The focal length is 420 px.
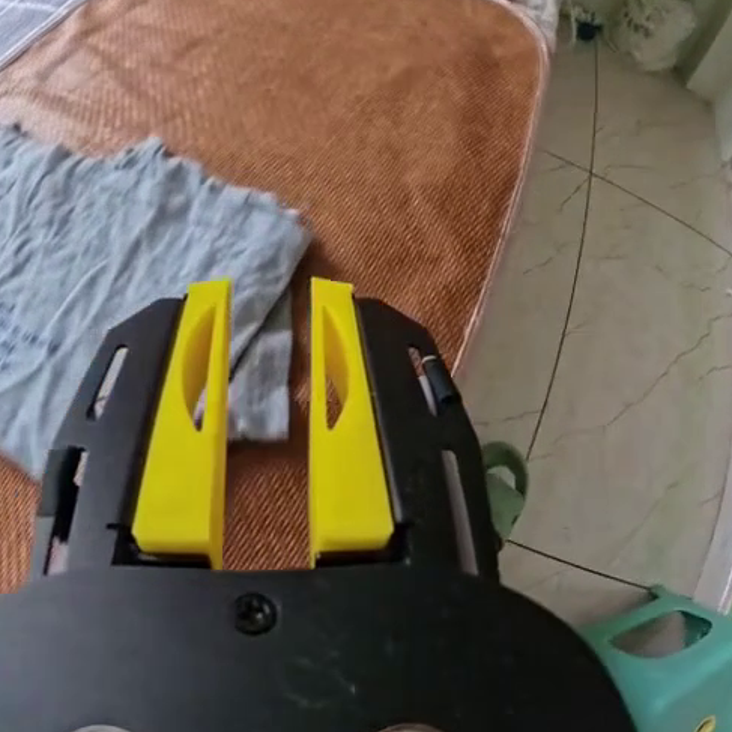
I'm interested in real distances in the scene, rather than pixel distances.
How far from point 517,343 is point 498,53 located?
2.377ft

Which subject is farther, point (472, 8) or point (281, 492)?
point (472, 8)

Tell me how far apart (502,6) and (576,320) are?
0.825m

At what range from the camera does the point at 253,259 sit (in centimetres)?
33.3

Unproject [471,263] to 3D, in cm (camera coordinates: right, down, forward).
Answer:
(10.0, -9.2, 38.1)

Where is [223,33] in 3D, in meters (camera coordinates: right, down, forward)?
(-0.190, -0.474, 0.452)

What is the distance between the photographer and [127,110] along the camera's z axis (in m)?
0.391

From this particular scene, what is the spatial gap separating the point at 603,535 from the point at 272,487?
1.011 metres

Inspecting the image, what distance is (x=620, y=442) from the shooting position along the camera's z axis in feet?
3.394

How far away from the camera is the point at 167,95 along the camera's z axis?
1.332 ft

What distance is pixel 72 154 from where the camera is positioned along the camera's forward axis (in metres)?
0.356

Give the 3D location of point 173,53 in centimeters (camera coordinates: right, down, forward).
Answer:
(-25.7, -43.3, 43.3)

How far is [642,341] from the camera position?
3.677ft

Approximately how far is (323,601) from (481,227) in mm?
399

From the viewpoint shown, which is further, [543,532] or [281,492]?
[543,532]

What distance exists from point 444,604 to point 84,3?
0.967 m

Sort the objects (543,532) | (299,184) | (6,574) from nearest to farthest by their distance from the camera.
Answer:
(6,574)
(299,184)
(543,532)

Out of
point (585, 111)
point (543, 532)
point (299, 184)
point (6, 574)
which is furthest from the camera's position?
point (585, 111)

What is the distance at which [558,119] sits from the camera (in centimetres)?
130.0

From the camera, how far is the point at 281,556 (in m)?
0.285

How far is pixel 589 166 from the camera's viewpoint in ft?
4.153

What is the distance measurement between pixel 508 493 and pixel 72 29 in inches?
49.78

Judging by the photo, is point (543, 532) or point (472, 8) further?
point (543, 532)
